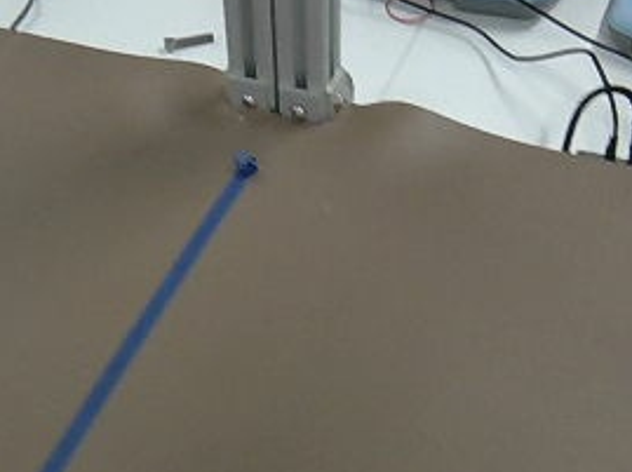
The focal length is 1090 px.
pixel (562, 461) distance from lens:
49.3 cm.
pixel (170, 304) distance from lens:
56.4 cm.
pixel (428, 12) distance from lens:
91.5 cm.
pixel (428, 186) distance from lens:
62.2 cm.
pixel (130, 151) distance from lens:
65.1 cm.
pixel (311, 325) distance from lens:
55.2 cm.
